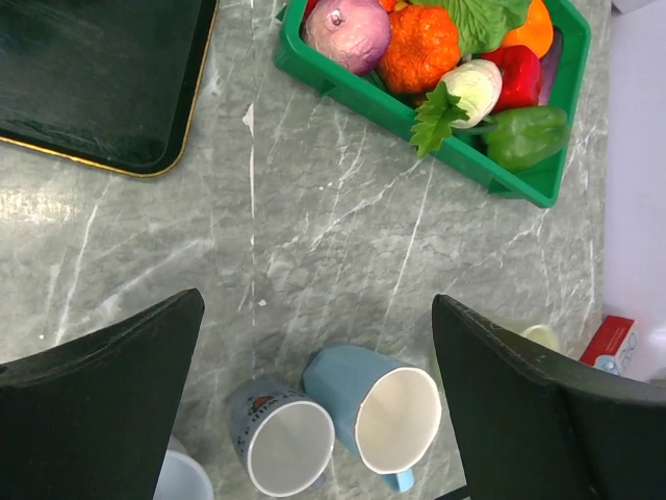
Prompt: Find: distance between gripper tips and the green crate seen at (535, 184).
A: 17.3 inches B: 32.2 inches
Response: A

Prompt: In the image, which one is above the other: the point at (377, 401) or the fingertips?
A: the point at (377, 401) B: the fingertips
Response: B

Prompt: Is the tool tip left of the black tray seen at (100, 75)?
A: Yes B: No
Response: B

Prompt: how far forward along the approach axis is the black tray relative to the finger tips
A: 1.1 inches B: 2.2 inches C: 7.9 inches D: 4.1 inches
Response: C

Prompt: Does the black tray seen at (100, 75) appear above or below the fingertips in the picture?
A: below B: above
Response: B

